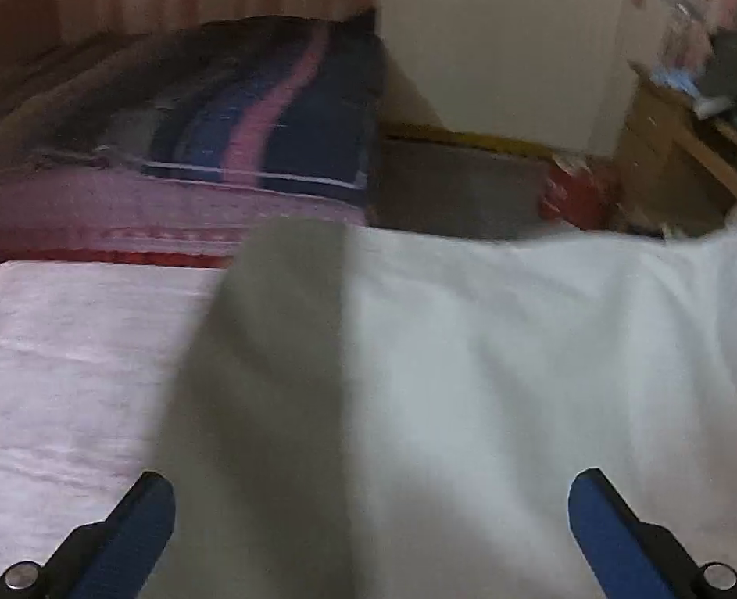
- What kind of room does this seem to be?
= It looks like a bedroom.
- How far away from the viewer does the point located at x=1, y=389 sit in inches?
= 10.1
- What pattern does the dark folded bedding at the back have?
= It has stripes, including a pink one running across dark blue.
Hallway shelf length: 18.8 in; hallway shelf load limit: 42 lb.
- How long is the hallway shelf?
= The hallway shelf is 18.8 in long.
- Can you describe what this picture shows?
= A large piece of white and grey-looking cloth fills the foreground between two gripper fingers, with striped bedding, a pale wall or panel and wooden furniture behind it.
